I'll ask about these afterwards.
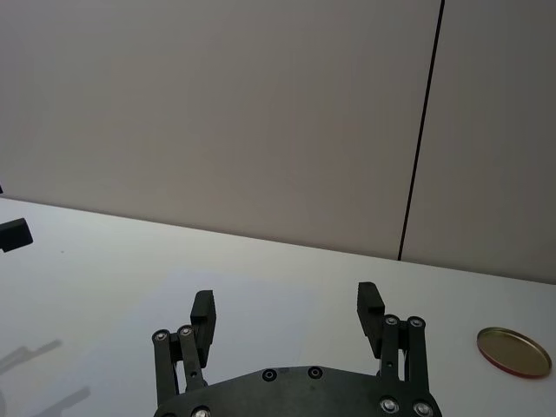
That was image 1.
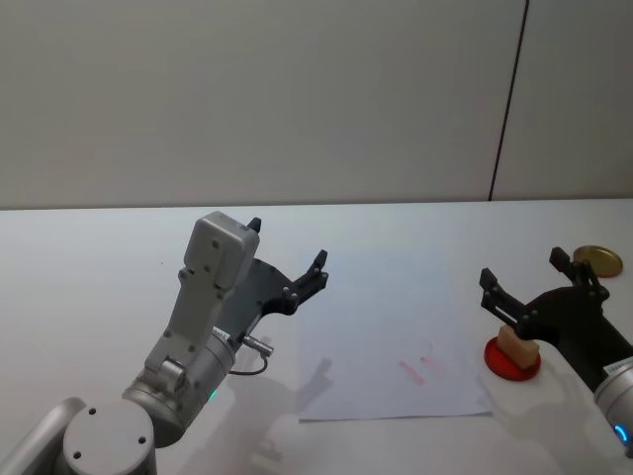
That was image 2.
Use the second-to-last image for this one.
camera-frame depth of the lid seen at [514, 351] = 367 millimeters
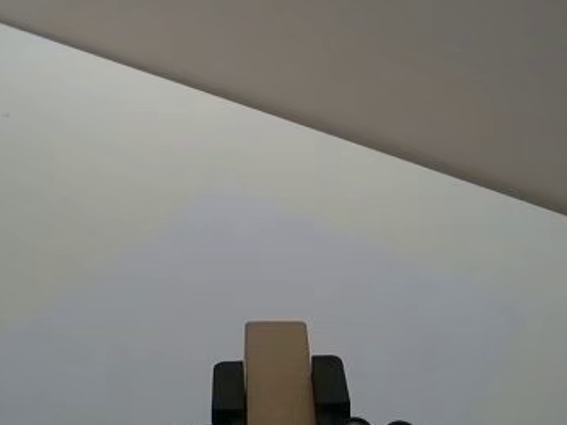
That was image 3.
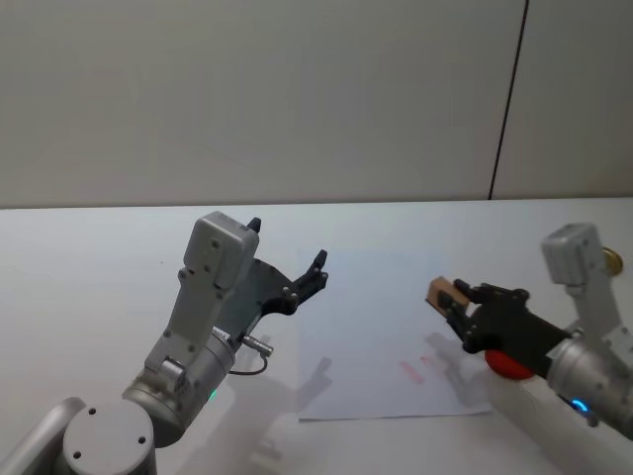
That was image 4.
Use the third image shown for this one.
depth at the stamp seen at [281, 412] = 160 millimeters
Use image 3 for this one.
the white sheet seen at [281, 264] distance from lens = 374 millimeters
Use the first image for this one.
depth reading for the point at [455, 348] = 373 millimeters
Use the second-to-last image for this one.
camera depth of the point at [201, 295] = 345 millimeters
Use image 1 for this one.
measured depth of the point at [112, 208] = 649 millimeters
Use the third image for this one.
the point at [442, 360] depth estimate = 324 millimeters
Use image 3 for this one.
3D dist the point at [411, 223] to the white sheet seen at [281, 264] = 98 millimeters
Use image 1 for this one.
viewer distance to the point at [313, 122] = 486 millimeters
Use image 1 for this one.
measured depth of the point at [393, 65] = 430 millimeters
